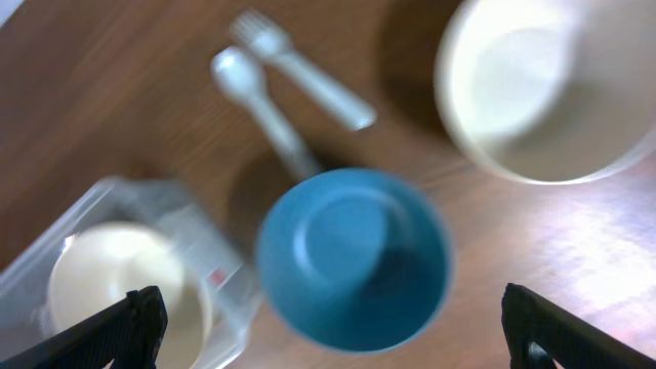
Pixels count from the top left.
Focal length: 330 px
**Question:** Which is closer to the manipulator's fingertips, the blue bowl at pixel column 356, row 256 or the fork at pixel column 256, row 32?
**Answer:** The blue bowl.

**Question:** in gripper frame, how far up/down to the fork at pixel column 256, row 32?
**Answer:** 7.1 cm up.

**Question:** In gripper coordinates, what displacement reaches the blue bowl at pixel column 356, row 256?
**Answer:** 3.1 cm to the right, 14.4 cm down, 21.4 cm forward.

